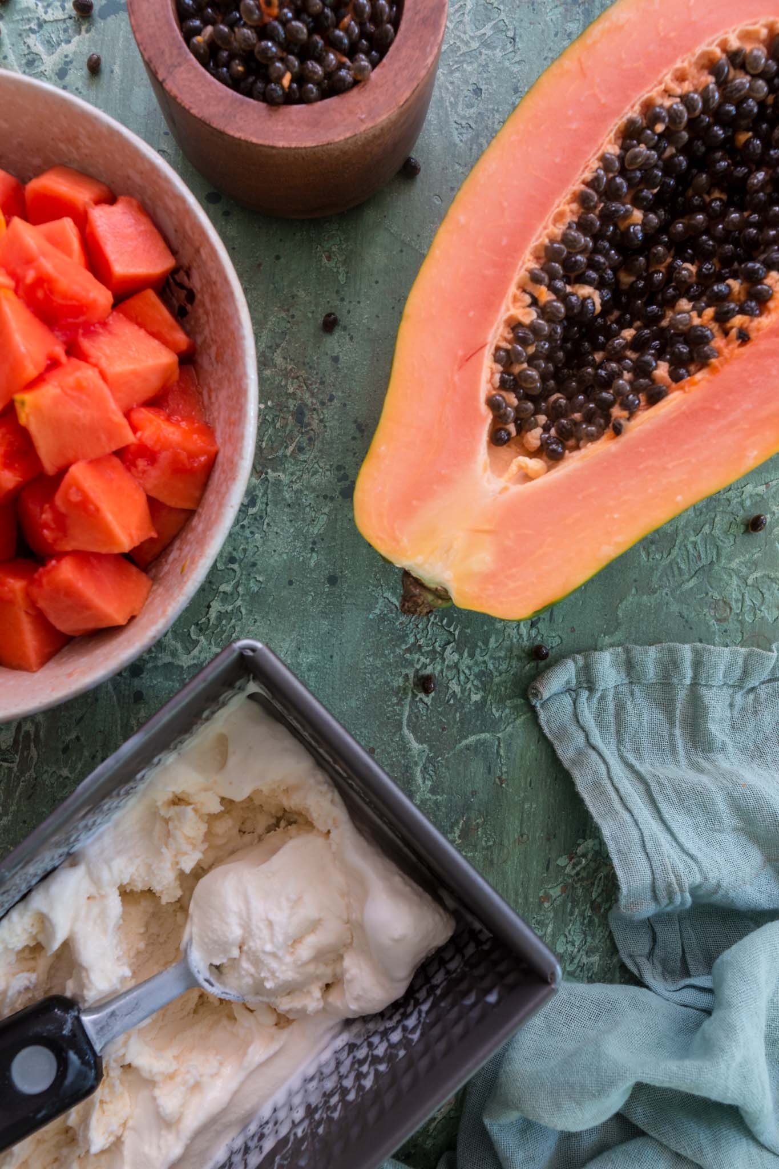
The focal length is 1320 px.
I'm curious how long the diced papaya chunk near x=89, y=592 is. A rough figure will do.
About 3cm
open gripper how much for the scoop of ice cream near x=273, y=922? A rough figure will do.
About 5cm
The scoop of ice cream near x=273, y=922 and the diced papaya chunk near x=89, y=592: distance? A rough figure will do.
About 10cm
